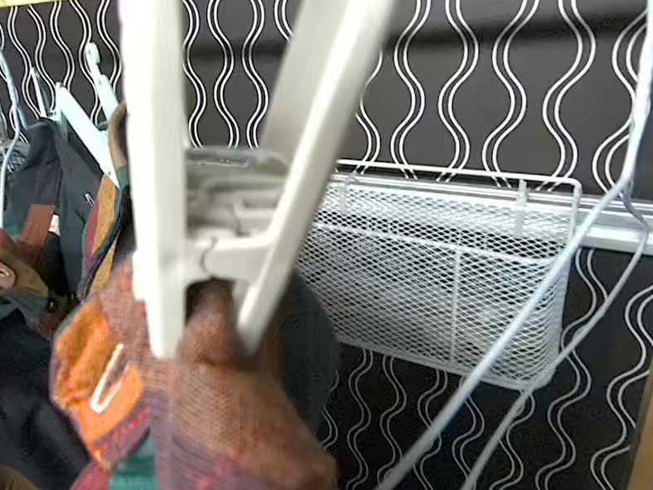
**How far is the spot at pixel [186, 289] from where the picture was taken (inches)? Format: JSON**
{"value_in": 2.8}

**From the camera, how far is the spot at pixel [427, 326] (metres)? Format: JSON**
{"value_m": 0.456}

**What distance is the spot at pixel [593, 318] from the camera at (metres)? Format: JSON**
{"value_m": 0.554}

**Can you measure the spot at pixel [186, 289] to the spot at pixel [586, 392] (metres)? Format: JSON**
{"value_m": 0.587}

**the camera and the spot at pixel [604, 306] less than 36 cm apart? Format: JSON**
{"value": false}

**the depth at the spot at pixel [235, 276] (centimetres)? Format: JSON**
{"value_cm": 7.2}

